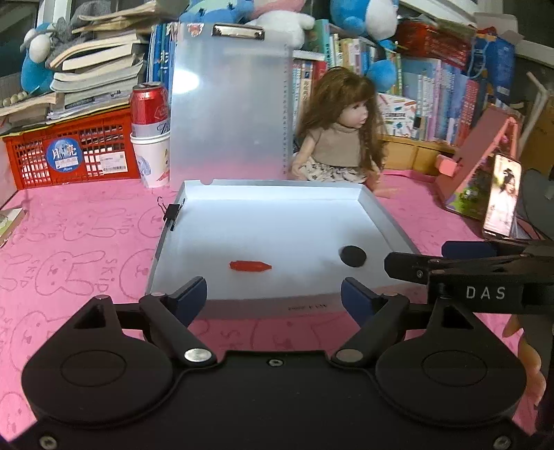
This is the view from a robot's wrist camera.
The camera sees the spot at pixel (349,82) at a depth of 38.5cm.
The distance from the camera to the black binder clip located at (171,215) is 30.3cm.
The shallow white box located at (381,211) appears at a camera distance of 36.9cm.
Measured from the camera, the red crate located at (72,152) is 39.9cm away.
Of the paper cup located at (151,162) and the flat black disc located at (351,256), the lower depth value goes to the flat black disc.
Of the two, the spot at pixel (398,159) and the long-haired doll located at (341,138), the one nearest the camera is the long-haired doll located at (341,138).
